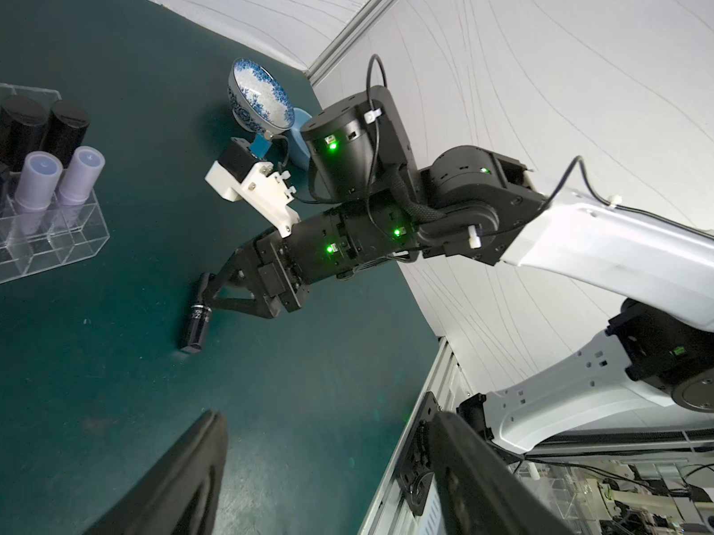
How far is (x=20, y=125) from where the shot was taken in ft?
0.494

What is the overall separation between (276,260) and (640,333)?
0.365 meters

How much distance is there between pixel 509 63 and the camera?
1.946 feet

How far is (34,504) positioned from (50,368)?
0.249ft

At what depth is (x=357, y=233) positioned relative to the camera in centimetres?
23.3

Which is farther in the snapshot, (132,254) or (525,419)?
(525,419)

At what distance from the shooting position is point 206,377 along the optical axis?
280 millimetres

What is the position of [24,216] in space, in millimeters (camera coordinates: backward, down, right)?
(-177, -32, -221)

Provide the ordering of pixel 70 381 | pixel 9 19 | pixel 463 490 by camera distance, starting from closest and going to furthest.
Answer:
1. pixel 463 490
2. pixel 70 381
3. pixel 9 19

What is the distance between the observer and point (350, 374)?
453 millimetres

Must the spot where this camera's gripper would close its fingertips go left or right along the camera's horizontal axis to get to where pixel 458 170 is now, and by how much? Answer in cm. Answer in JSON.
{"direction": "right", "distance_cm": 7.8}

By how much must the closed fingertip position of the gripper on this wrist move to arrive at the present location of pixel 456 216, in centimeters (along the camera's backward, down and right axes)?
(-11.2, -8.1, 7.5)

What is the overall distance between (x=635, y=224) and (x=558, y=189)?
0.191 feet

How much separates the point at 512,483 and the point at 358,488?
1.260 ft

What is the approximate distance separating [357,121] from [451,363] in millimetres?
681

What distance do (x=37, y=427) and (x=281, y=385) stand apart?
208 millimetres

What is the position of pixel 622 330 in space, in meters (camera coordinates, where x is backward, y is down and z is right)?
(-0.347, 0.062, 0.278)

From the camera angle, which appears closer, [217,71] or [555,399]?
[555,399]

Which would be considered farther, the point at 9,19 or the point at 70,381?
the point at 9,19

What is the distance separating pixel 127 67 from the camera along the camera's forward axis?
0.323m

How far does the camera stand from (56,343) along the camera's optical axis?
198 millimetres

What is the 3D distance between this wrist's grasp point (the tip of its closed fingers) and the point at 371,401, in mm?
403

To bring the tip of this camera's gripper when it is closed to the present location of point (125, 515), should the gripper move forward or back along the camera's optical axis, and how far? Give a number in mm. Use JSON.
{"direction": "back", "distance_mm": 41}

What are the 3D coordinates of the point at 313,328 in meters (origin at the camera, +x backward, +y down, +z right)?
(-0.423, 0.081, -0.064)

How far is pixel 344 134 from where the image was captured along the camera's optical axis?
0.187m

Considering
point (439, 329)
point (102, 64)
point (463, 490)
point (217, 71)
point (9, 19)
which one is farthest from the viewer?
point (439, 329)

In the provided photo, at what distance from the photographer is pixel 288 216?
0.252 m
